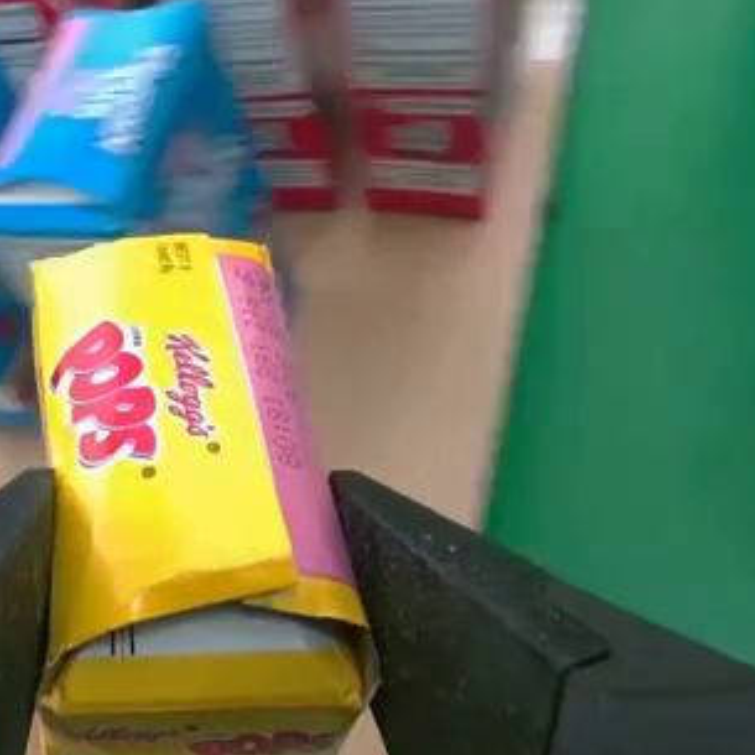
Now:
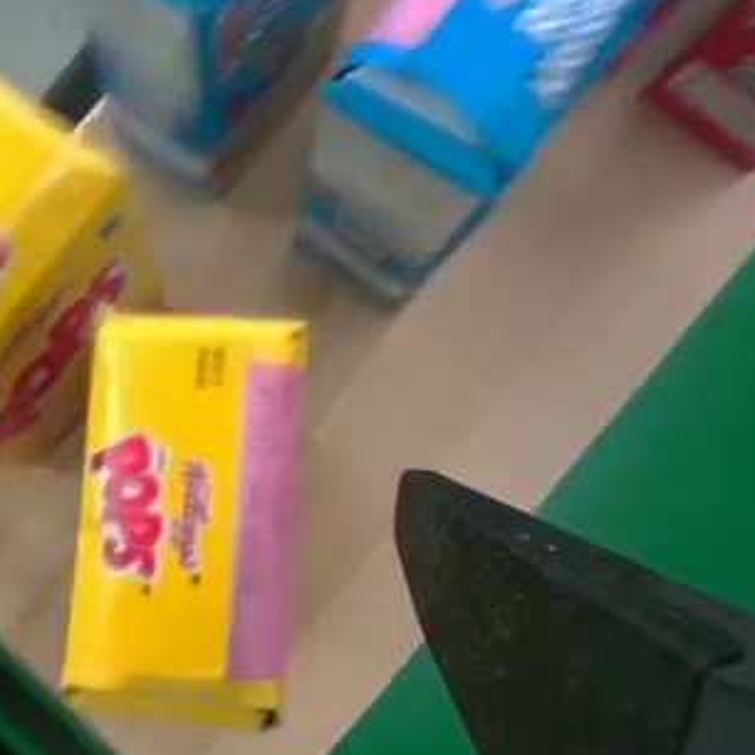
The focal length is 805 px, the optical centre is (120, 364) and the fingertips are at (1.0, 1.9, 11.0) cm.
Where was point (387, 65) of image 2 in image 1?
[4, 181]
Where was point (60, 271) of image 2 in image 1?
out of view
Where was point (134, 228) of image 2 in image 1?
out of view
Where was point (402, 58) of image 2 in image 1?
[10, 170]
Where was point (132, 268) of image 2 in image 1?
out of view
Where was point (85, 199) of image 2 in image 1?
out of view
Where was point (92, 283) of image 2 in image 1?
out of view
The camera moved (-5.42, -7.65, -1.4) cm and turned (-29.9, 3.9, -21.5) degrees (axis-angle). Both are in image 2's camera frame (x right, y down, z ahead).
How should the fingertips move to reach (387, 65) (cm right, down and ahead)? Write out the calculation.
Match in image 1: (4, 181)
Lens distortion: small
Without the rotation = (4, 181) rotated by (29.9, -3.9, 21.5) degrees = (99, -433)
Disparity in y = -433 - 65 = -498 px
Pixels from centre = -433 - 364 = -797 px
Depth = (focal length * move down - pixels from centre * move ahead) / disparity = (805 * (-7.65) - (-797) * (-1.4)) / (-498) = (-6158.25 - 1115.8) / (-498) = -7274.05 / (-498) = 14.6 cm
Right of the camera = (x - centre x) * depth / focal length = (387 - 120) * 14.6 / 805 = 4.8 cm
Down from the camera = (y - centre y) * depth / focal length = (65 - 364) * 14.6 / 805 = -5.4 cm
From the fingertips = (right, down, depth) - fingertips = (4.8, -5.4, 14.6) - (1.0, 1.9, 11.0) = (3.8, -7.3, 3.6) cm
Would closing now pinch that exact spot? no
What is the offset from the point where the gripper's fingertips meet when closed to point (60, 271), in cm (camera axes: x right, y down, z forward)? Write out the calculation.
Match in image 1: out of view, so can't triangulate
Estimated depth ≈ 16.4 cm
Right of the camera = (x - centre x) * depth / focal length = (60 - 120) * 16.4 / 805 = -1.2 cm
Down from the camera = (y - centre y) * depth / focal length = (271 - 364) * 16.4 / 805 = -1.9 cm
From the fingertips = (right, down, depth) - fingertips = (-1.2, -1.9, 16.4) - (1.0, 1.9, 11.0) = (-2.2, -3.8, 5.4) cm
Would closing now pinch that exact spot? no
